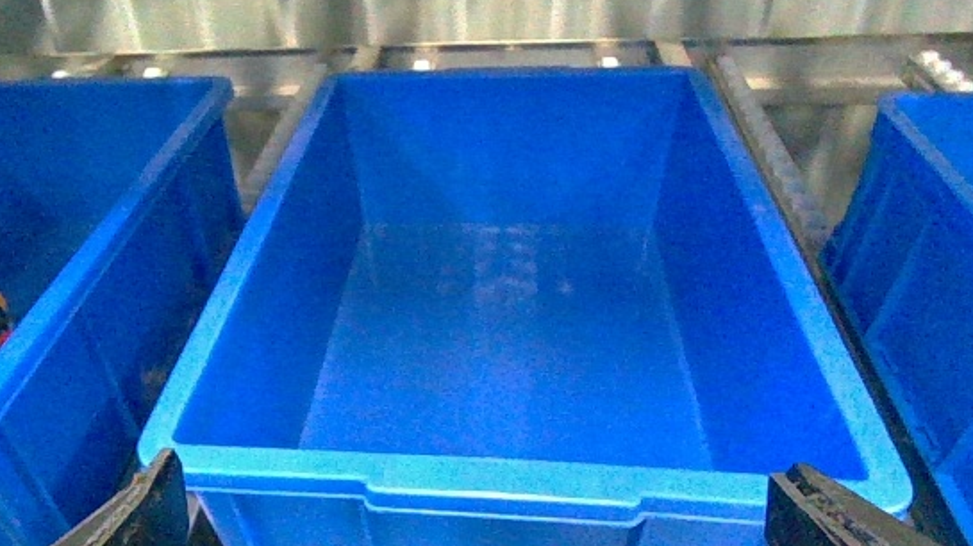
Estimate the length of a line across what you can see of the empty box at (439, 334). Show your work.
Actual span ≈ 35.7 cm
Opposite edges: (202, 316), (856, 368)
Span in the image = √((856 - 202)² + (368 - 316)²) = 656 px
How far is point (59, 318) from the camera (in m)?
0.42
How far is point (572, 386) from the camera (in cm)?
59.5
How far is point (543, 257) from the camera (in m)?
0.74
